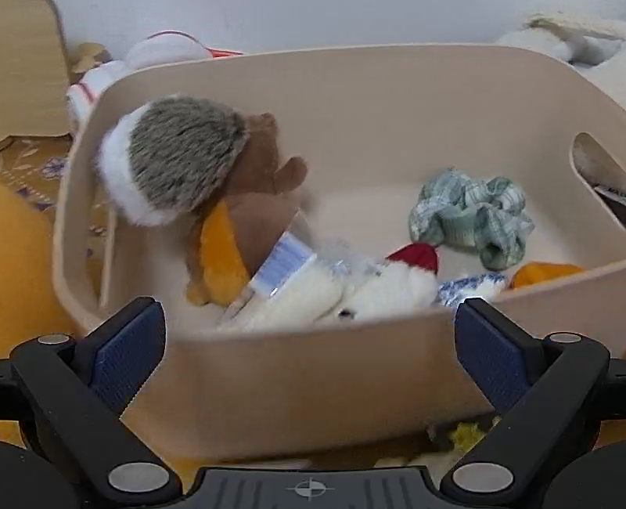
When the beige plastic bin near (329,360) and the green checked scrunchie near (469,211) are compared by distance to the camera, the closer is the beige plastic bin.
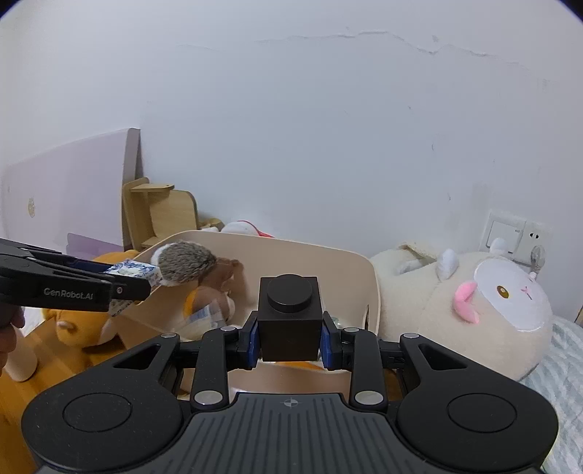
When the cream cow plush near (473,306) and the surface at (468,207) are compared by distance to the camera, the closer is the cream cow plush near (473,306).
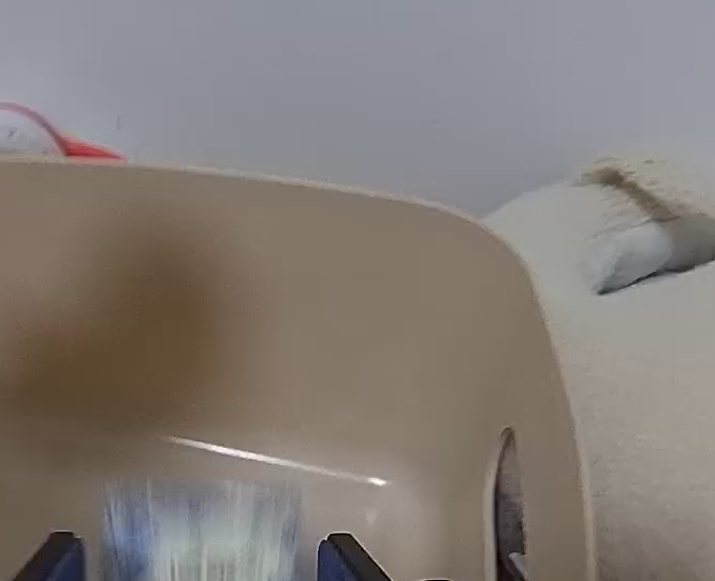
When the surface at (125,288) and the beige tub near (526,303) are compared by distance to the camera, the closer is the beige tub near (526,303).
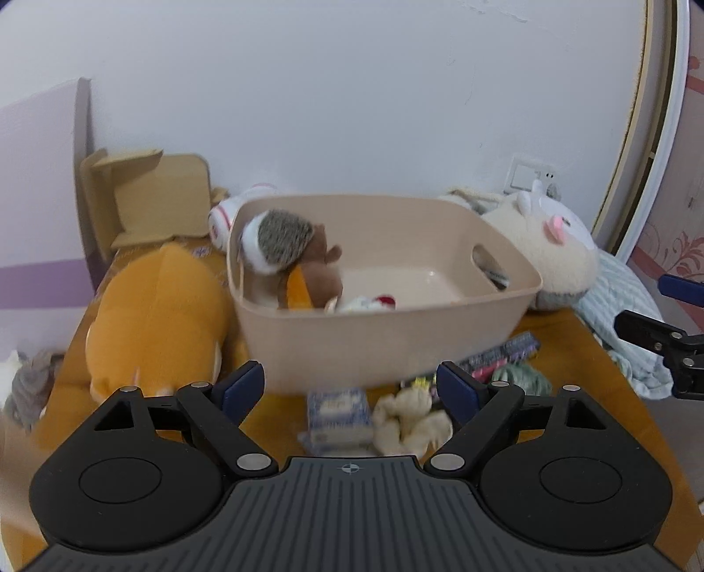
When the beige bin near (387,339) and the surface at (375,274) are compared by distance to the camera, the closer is the beige bin near (387,339).
